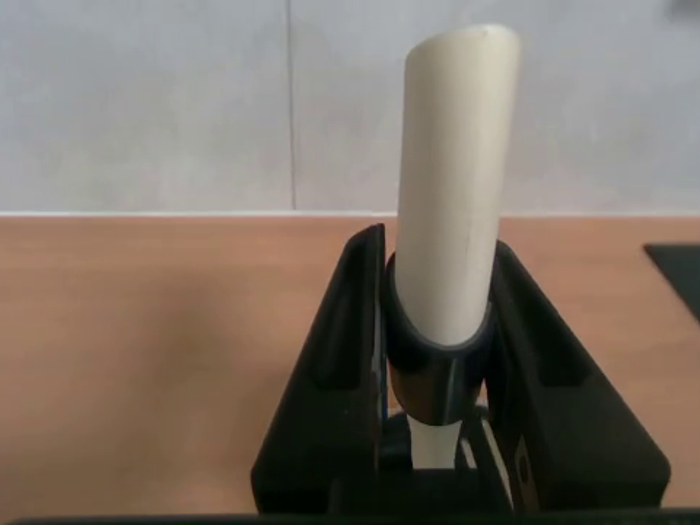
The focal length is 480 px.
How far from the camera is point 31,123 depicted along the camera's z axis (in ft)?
1.848

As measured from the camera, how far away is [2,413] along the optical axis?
0.427 metres

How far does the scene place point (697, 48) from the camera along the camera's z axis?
0.511m

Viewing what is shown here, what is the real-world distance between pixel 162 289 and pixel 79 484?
0.688 ft

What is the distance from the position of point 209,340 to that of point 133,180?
25.7 cm

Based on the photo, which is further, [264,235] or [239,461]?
[264,235]

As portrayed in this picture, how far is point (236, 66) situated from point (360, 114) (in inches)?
5.76

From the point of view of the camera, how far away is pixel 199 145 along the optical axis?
1.963ft

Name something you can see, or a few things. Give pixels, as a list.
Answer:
- utensil (457, 146)

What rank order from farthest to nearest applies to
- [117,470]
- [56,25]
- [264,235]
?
[264,235]
[56,25]
[117,470]

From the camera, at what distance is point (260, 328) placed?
514 millimetres

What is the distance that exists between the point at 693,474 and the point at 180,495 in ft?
1.407

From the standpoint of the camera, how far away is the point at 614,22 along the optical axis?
50.1cm

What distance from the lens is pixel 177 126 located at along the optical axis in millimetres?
581

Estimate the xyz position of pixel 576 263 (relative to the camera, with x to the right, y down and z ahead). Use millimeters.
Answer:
(278, 1, 561)

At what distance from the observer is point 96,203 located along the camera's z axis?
2.078ft

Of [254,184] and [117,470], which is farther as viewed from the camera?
[254,184]

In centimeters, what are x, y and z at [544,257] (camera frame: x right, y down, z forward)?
(23.9, -0.7, 56.7)
